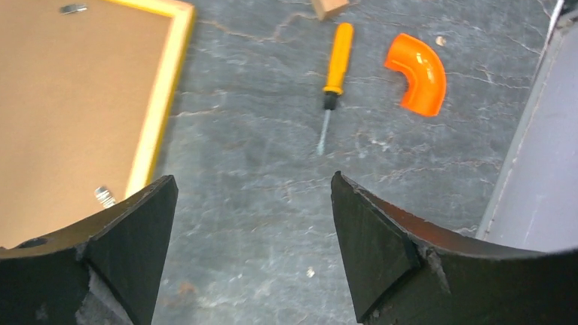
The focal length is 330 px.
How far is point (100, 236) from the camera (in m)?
0.079
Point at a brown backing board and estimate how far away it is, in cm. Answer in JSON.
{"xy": [48, 74], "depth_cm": 31.4}
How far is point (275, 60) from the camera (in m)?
0.335
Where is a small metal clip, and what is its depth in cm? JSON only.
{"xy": [77, 7], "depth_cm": 32.0}
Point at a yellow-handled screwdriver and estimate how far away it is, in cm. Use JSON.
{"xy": [339, 60], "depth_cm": 32.2}
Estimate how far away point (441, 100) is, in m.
0.325
